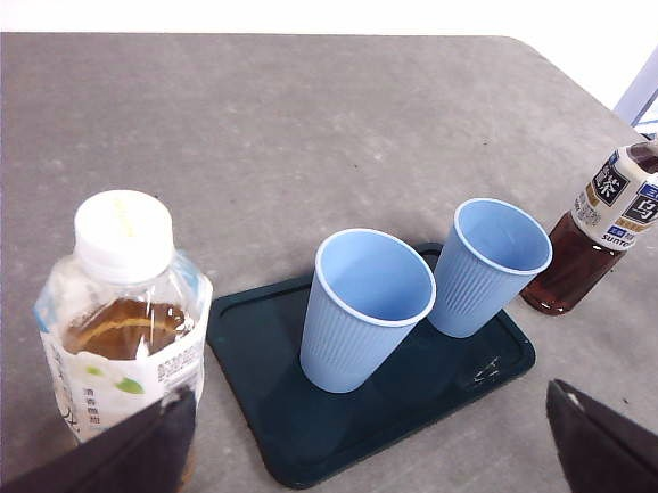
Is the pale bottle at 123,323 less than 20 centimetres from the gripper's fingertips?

yes

